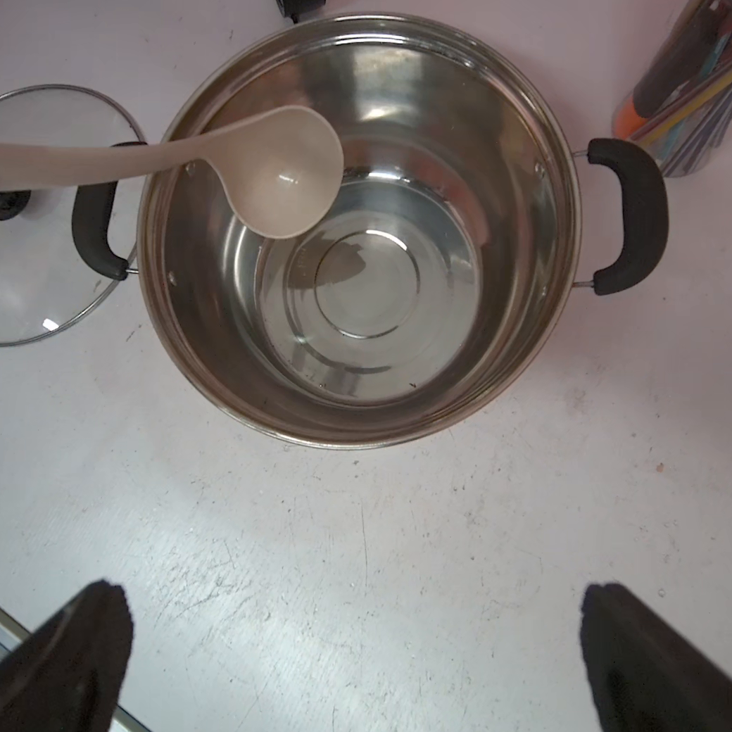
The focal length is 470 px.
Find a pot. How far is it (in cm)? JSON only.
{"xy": [355, 333], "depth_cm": 39.2}
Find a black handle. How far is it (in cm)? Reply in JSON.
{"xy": [619, 154], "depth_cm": 26.5}
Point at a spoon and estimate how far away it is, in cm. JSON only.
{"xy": [276, 157], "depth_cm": 33.9}
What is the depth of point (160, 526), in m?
0.372
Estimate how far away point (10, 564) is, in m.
0.377
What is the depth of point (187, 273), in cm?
32.3
